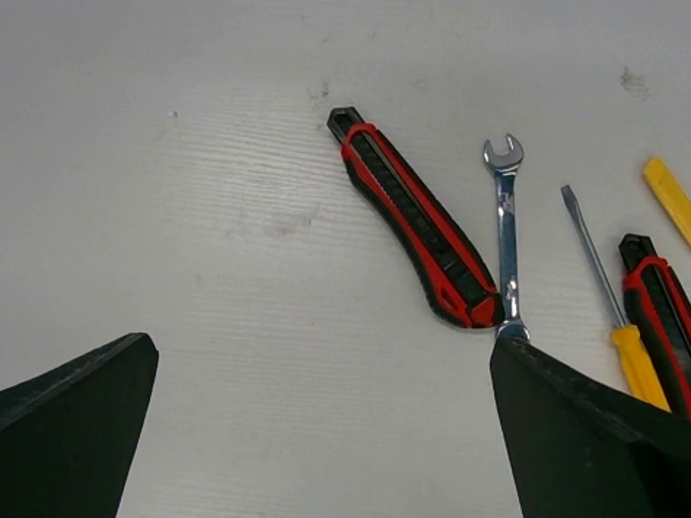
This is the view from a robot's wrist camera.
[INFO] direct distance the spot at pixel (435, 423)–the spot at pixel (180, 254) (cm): 19
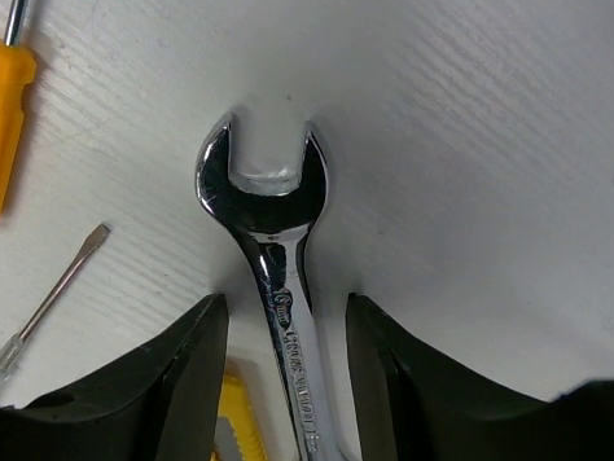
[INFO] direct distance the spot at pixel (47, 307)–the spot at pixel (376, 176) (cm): 10
